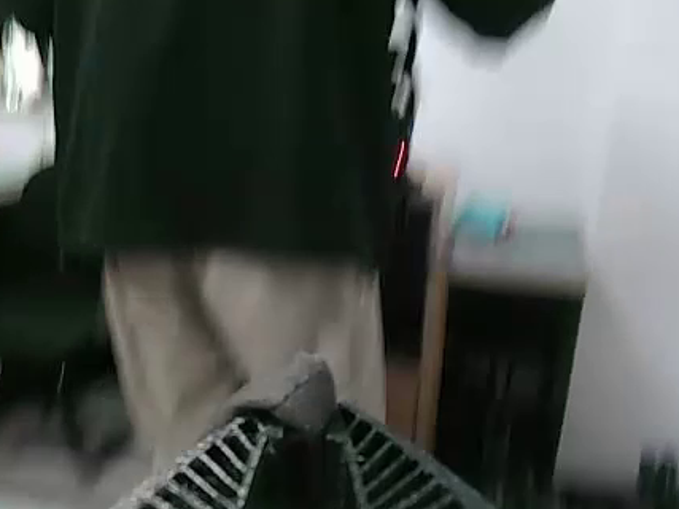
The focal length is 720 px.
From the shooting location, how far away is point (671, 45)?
4.482 feet

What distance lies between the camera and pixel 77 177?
743 millimetres

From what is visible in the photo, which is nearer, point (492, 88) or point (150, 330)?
point (150, 330)

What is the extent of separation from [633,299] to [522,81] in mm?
507

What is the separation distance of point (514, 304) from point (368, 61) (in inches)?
35.91

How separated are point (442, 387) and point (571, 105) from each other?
0.64 meters

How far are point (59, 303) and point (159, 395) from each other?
1.00 metres

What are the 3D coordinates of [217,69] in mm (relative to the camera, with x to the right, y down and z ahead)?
(-110, -166, 660)

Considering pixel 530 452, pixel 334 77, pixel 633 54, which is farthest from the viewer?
pixel 530 452

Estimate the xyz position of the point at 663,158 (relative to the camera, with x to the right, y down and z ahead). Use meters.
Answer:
(0.633, -0.187, 1.415)

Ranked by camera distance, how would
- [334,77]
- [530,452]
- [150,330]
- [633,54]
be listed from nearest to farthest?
1. [334,77]
2. [150,330]
3. [633,54]
4. [530,452]

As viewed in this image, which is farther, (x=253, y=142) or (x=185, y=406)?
(x=185, y=406)

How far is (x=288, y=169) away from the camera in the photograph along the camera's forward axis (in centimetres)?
67.8

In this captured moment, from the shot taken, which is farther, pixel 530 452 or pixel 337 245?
pixel 530 452

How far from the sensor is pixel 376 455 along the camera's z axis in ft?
0.35

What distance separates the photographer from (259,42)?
2.132ft

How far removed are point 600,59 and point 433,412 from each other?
30.42 inches

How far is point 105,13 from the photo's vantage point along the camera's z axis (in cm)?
67.1

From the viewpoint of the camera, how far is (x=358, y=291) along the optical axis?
0.75 metres

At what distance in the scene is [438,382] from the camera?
149.5cm

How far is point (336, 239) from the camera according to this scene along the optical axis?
27.63 inches

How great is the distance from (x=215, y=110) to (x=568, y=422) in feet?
4.13

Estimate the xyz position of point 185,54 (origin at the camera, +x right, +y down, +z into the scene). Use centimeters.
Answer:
(-13.8, -17.8, 65.9)
